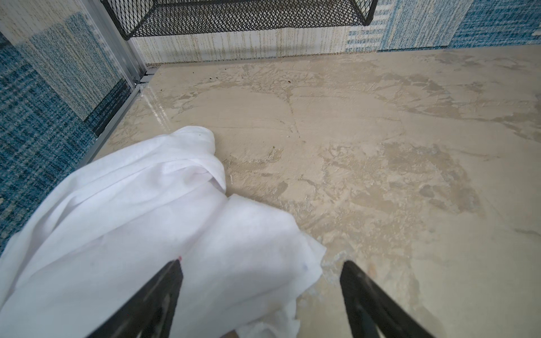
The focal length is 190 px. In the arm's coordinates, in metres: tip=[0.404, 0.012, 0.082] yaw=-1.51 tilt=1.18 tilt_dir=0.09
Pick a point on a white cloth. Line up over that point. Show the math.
White cloth: at (141, 209)
Where the gripper would land: (263, 288)
Error right in the image ≈ -0.081 m
Error up in the image ≈ 0.041 m
Image right, in the arm's axes = (cos(yaw), sin(yaw)) = (cos(-1.51), sin(-1.51)) = (0.061, -0.998)
Image up, in the arm's axes = (-sin(yaw), cos(yaw)) = (0.998, 0.061)
Move = error right · image right + error up · image up = -0.081 · (0.061, -0.998) + 0.041 · (0.998, 0.061) = (0.036, 0.083) m
Target = tip + move = (0.404, 0.012) + (0.036, 0.083) = (0.440, 0.095) m
Length of the move = √(0.036² + 0.083²) = 0.090 m
Lined up before moving (within 0.02 m)? 0.090 ≥ 0.02, so no
